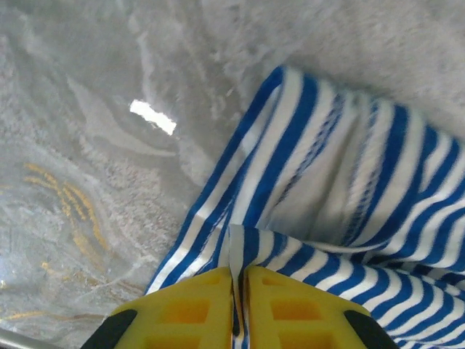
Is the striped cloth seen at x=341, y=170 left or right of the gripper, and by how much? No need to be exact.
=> right by 3 cm
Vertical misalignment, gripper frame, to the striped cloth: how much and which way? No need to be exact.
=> up by 3 cm
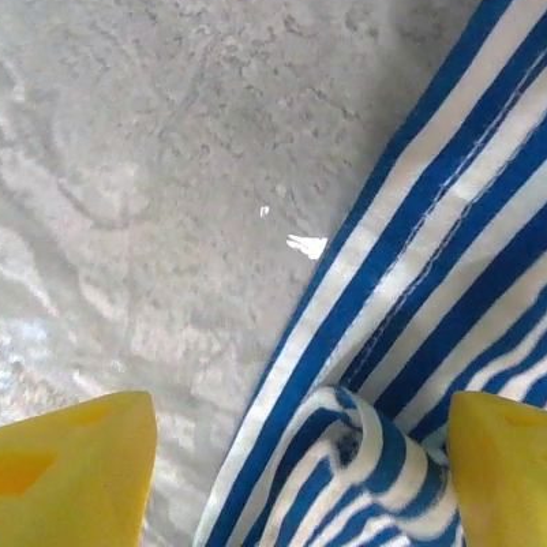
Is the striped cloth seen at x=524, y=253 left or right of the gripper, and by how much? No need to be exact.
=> right by 4 cm
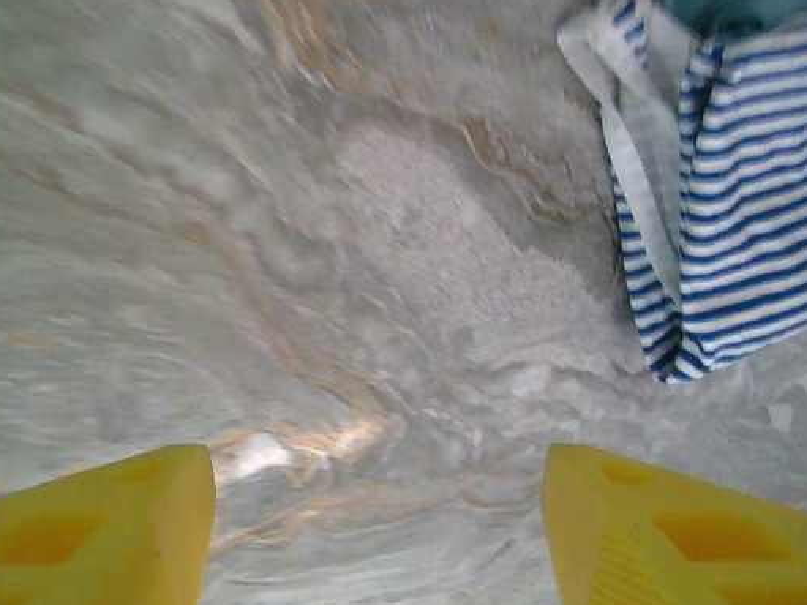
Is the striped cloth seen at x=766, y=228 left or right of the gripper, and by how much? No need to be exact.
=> right by 18 cm
